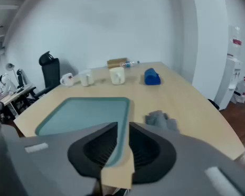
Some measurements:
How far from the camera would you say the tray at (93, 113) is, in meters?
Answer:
approximately 0.284 m
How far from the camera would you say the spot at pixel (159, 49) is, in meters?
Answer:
approximately 0.740 m
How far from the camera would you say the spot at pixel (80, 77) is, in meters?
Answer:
approximately 0.476 m
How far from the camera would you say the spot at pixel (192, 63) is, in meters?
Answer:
approximately 0.610 m
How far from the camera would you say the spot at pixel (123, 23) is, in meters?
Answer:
approximately 0.630 m
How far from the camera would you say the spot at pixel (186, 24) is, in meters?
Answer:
approximately 0.479 m
